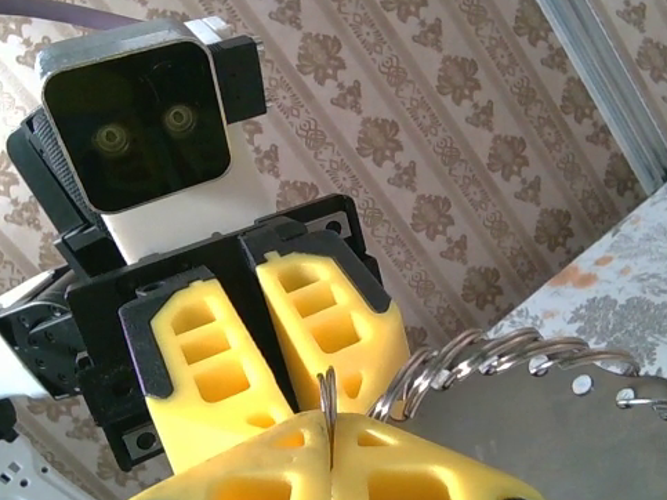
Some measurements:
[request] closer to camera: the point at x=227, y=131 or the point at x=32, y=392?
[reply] I'd say the point at x=227, y=131.
